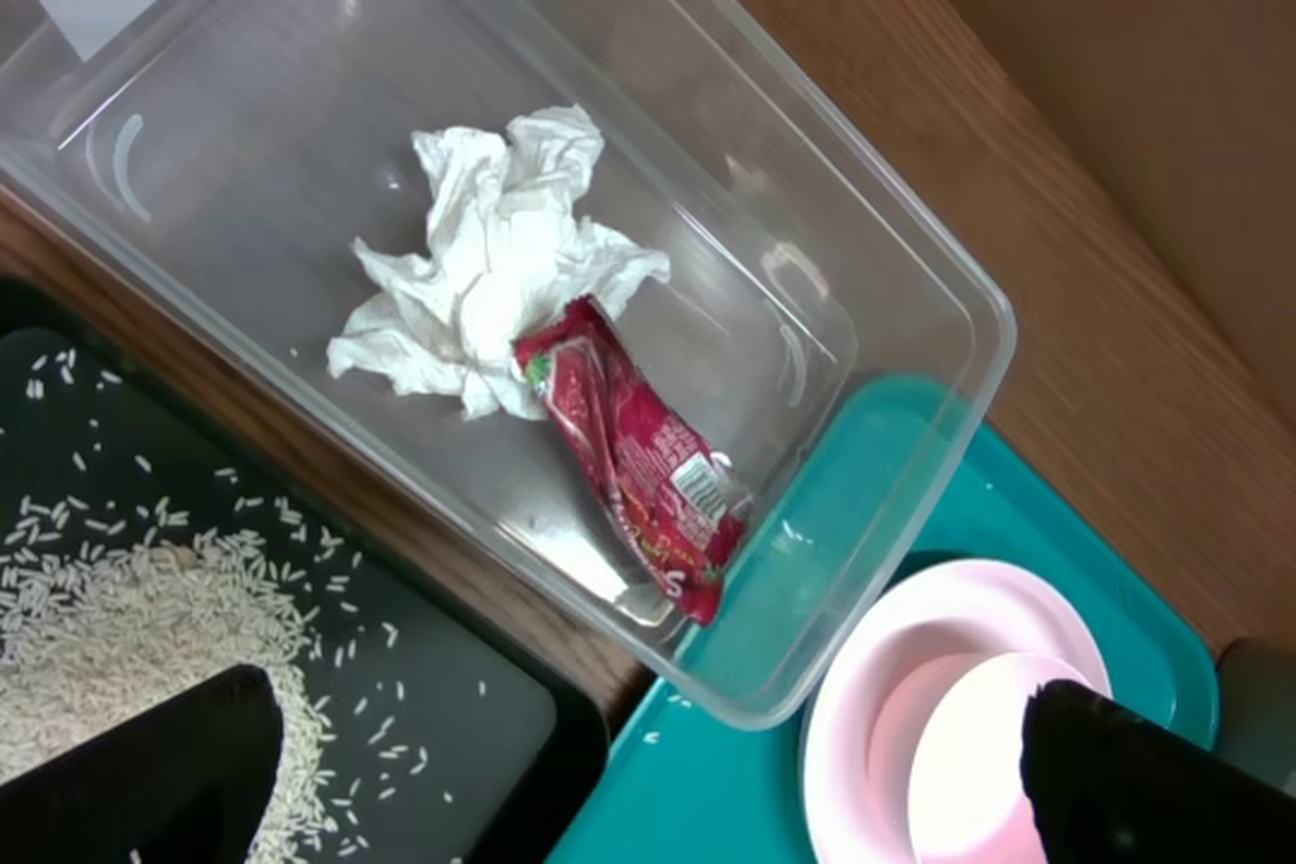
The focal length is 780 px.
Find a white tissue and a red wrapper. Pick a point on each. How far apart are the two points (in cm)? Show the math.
White tissue: at (522, 260), depth ≈ 27.6 cm
Red wrapper: at (644, 457), depth ≈ 31.0 cm
Gap in the image plane ≈ 8.3 cm
Depth gap = 31.0 - 27.6 = 3.4 cm
Total distance = sqrt(gap in the image plane^2 + depth gap^2) = sqrt(8.3^2 + 3.4^2) = 9.0 cm
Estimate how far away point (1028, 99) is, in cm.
44.3
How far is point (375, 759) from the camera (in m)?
0.298
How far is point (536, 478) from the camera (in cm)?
32.4
